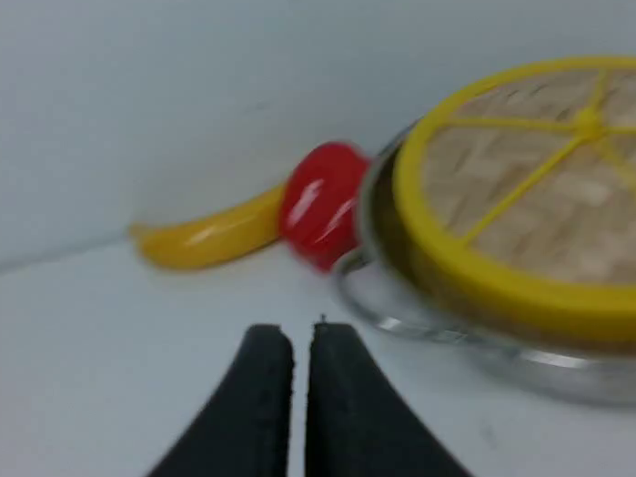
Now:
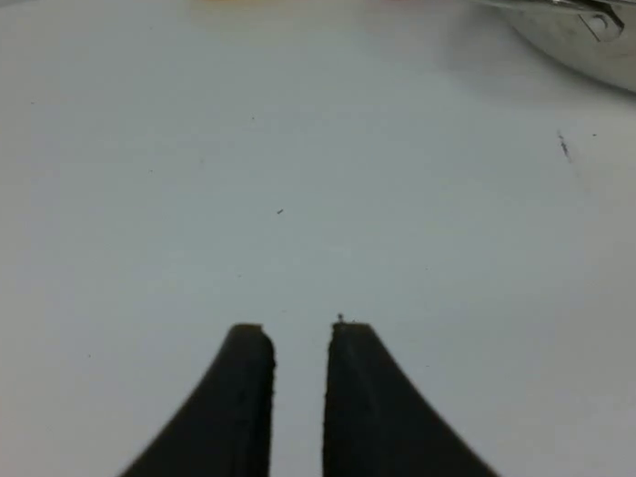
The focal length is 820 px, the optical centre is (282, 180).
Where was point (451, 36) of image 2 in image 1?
[379, 319]
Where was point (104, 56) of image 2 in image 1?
[80, 337]
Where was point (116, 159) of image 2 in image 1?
[102, 455]
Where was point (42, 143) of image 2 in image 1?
[33, 437]
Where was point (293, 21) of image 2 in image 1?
[245, 299]
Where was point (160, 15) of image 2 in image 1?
[127, 290]
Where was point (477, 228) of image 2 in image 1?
out of view
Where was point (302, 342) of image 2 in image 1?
out of view
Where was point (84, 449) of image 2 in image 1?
out of view
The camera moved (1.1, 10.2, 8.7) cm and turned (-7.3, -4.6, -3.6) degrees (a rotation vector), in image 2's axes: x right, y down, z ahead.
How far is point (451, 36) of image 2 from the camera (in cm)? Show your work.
Same point in image 1: (379, 319)
Lens distortion: small
Corrected for the turn = (379, 319) rotated by (7.3, 4.6, 3.6) degrees = (439, 222)
Parallax in y = 222 − 36 = 186 px
Pixels from centre = 222 − 180 = 42 px
Depth = (focal length × move down − pixels from centre × move ahead) ÷ parallax = (820 × 10.2 − 42 × 8.7) ÷ 186 = (8364 − 365.4) ÷ 186 = 7998.6 ÷ 186 = 43.0 cm
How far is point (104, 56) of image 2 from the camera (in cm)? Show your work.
Same point in image 1: (80, 337)
Lens distortion: small
Corrected for the turn = (80, 337) rotated by (7.3, 4.6, 3.6) degrees = (145, 219)
Parallax in y = 219 − 56 = 163 px
Pixels from centre = 219 − 180 = 39 px
Depth = (focal length × move down − pixels from centre × move ahead) ÷ parallax = (820 × 10.2 − 39 × 8.7) ÷ 163 = (8364 − 339.3) ÷ 163 = 8024.7 ÷ 163 = 49.2 cm
